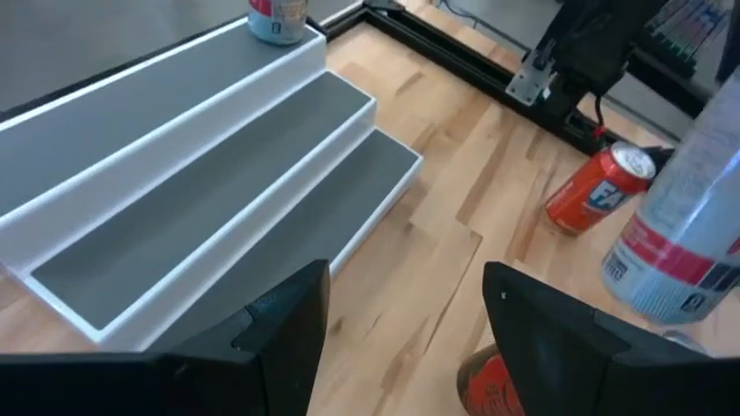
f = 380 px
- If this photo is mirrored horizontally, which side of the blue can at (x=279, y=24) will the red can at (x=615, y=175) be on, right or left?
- Left.
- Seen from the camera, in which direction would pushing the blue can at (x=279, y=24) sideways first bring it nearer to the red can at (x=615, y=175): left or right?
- Right.
